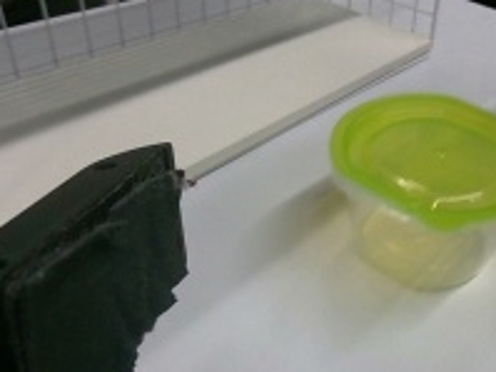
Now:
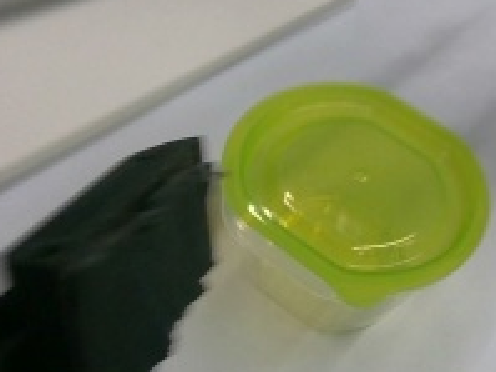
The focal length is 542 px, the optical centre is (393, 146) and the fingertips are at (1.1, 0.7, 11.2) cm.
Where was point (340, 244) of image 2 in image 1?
[427, 197]
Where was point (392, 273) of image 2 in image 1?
[469, 212]
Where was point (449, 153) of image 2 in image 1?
out of view
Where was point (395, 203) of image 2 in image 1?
[468, 170]
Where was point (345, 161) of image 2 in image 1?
[426, 145]
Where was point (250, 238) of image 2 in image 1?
[356, 194]
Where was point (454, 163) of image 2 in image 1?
out of view
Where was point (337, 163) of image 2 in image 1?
[420, 147]
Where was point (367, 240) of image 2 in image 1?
[449, 194]
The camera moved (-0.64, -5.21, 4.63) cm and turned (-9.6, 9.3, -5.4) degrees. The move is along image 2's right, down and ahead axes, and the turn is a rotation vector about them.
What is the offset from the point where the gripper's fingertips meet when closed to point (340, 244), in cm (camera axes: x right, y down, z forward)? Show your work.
Match in image 1: (427, 197)
Lens distortion: small
Corrected for the turn = (427, 197) rotated by (9.6, -9.3, 5.4) degrees = (338, 105)
Disparity in y = 105 - 244 = -139 px
Pixels from centre = 105 - 146 = -41 px
Depth = (focal length * move down - pixels from centre * move ahead) / disparity = (542 * (-5.21) - (-41) * 4.63) / (-139) = (-2823.82 - (-189.83)) / (-139) = -2633.99 / (-139) = 18.9 cm
Right of the camera = (x - centre x) * depth / focal length = (340 - 393) * 18.9 / 542 = -1.8 cm
Down from the camera = (y - centre y) * depth / focal length = (244 - 146) * 18.9 / 542 = 3.4 cm
Offset = (right, down, depth) - fingertips = (-1.8, 3.4, 18.9) - (1.1, 0.7, 11.2) = (-2.9, 2.7, 7.7) cm
Between the fingers? no
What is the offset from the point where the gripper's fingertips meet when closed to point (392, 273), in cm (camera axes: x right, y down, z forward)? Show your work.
Match in image 1: (469, 212)
Lens distortion: small
Corrected for the turn = (469, 212) rotated by (9.6, -9.3, 5.4) degrees = (378, 123)
Disparity in y = 123 - 273 = -150 px
Pixels from centre = 123 - 146 = -23 px
Depth = (focal length * move down - pixels from centre * move ahead) / disparity = (542 * (-5.21) - (-23) * 4.63) / (-150) = (-2823.82 - (-106.49)) / (-150) = -2717.33 / (-150) = 18.1 cm
Right of the camera = (x - centre x) * depth / focal length = (392 - 393) * 18.1 / 542 = 0.0 cm
Down from the camera = (y - centre y) * depth / focal length = (273 - 146) * 18.1 / 542 = 4.2 cm
Offset = (right, down, depth) - fingertips = (0.0, 4.2, 18.1) - (1.1, 0.7, 11.2) = (-1.1, 3.5, 6.9) cm
Between the fingers? no
